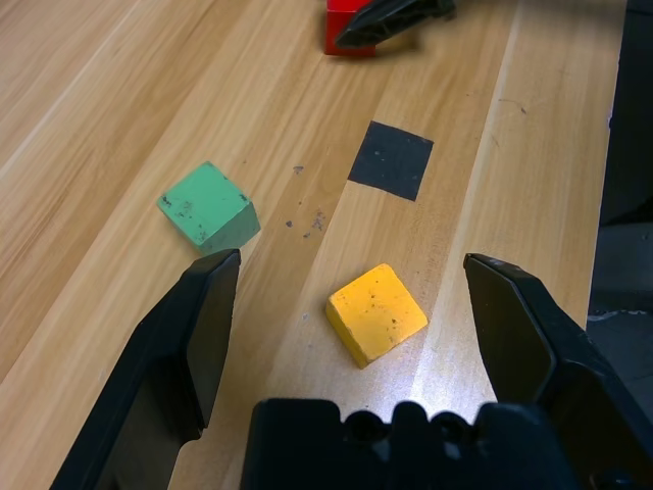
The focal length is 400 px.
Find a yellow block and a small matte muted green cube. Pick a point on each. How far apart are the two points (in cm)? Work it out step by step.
Yellow block: pixel (372, 313), depth ≈ 20.9 cm
Small matte muted green cube: pixel (207, 208), depth ≈ 22.5 cm
Offset across the image ≈ 10.7 cm
Depth offset = 22.5 − 20.9 = 1.6 cm
Straight-line distance = √(offset across the image² + depth offset²) = √(10.7² + 1.6²) = 10.8 cm
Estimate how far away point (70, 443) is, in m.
0.216
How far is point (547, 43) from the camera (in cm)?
33.5
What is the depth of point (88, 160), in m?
0.282
